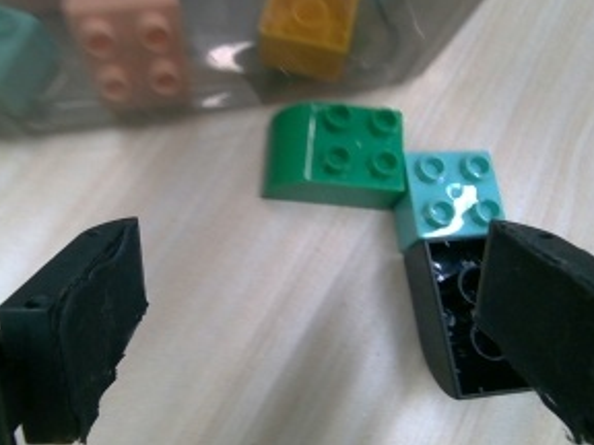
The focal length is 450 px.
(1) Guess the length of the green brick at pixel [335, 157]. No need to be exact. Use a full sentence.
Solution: The true length of the green brick at pixel [335, 157], not its pixel size, is 5cm.
